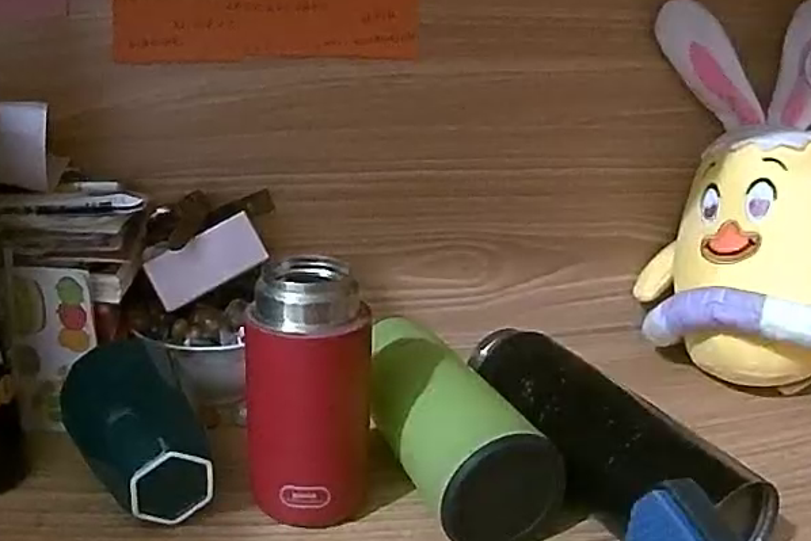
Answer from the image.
**To reach the red cup at (x=308, y=407) in this image, which way should the yellow plush chick go vertically?**
down

**For reaching the yellow plush chick, does the dark teal cup at (x=139, y=427) go up or down in the picture?**
up

**To get to the dark teal cup at (x=139, y=427), must the red cup at (x=308, y=407) move right or left in the picture?**
left

**On the screen, to get to the yellow plush chick, which vertical direction does the green cup at (x=461, y=441) need to take?**
up

